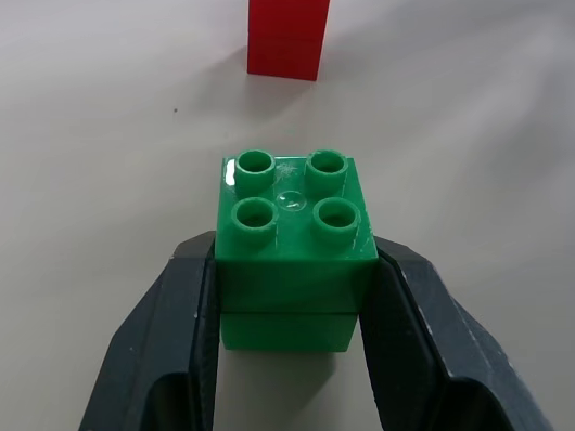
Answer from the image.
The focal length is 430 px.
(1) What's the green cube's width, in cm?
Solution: Around 3.1 centimeters across.
